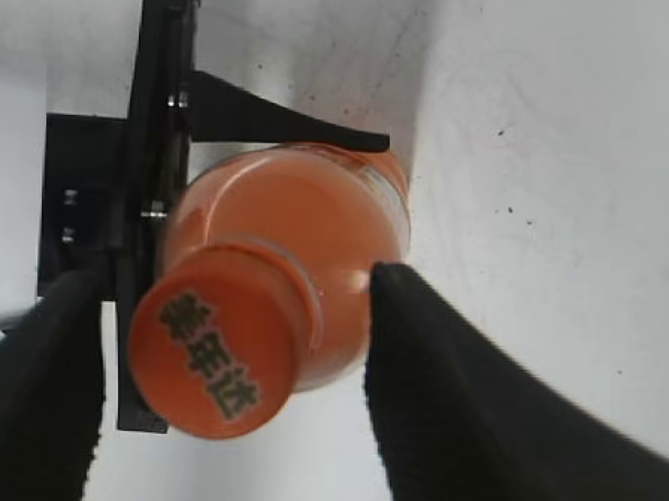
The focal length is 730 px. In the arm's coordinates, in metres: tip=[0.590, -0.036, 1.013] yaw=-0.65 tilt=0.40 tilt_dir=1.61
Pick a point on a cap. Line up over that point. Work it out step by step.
Cap: pixel (223, 355)
Going straight down, the gripper lands at: (236, 324)
Offset right in the picture ≈ -0.001 m
Offset up in the picture ≈ -0.002 m
Picture right, in the arm's axes = (cos(yaw), sin(yaw)) = (cos(-0.65), sin(-0.65)) = (0.796, -0.605)
Picture up, in the arm's axes = (-sin(yaw), cos(yaw)) = (0.605, 0.796)
Move = offset right × picture right + offset up × picture up = -0.001 × (0.796, -0.605) + (-0.002) × (0.605, 0.796) = (-0.002, -0.001) m
Goal = tip + move = (0.590, -0.036) + (-0.002, -0.001) = (0.588, -0.037) m
Distance to move = √((-0.002)² + (-0.001)²) = 0.002 m
Lined up before the move (within 0.02 m)? 0.002 < 0.02, so yes
